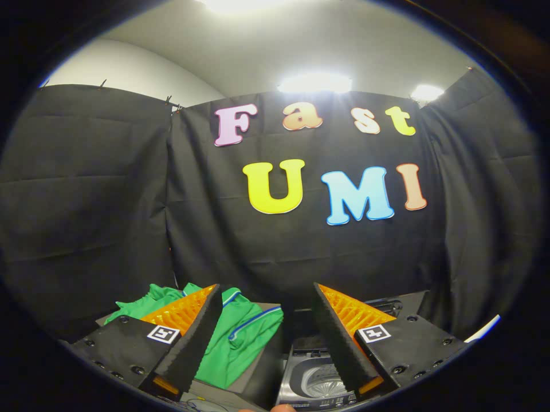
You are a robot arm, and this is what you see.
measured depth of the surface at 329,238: 35.1 in
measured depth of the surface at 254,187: 38.4 in
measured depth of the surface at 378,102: 36.3 in
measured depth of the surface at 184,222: 36.6 in
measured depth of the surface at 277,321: 11.7 in
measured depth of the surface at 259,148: 39.4 in
